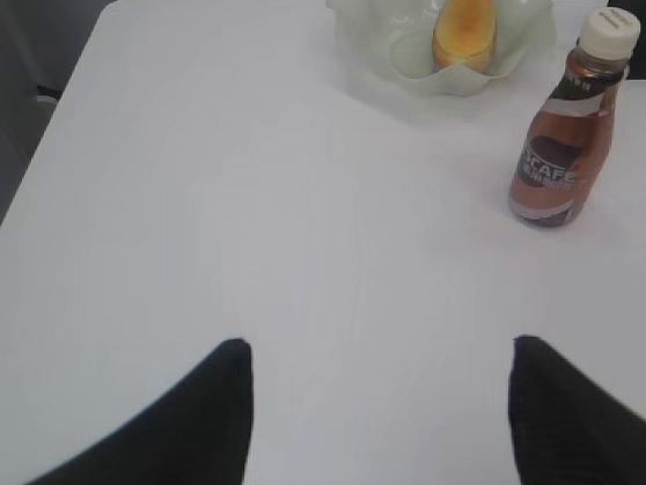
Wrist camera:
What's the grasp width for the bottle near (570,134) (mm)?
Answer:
~46 millimeters.
